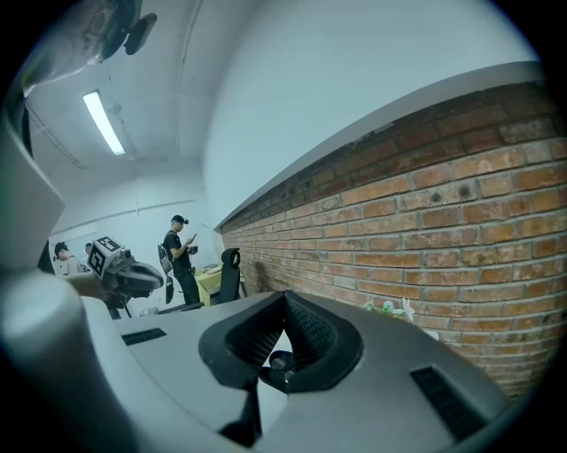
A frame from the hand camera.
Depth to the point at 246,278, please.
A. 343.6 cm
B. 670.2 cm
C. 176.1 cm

C

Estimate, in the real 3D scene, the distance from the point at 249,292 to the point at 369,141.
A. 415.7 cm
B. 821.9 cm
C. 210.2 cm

C

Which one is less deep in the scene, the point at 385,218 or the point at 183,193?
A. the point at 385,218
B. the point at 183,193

A

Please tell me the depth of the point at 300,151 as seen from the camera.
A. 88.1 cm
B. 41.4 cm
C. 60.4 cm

B

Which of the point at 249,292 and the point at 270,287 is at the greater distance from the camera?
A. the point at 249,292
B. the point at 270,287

A

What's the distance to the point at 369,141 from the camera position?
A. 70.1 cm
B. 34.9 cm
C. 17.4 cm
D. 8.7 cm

B

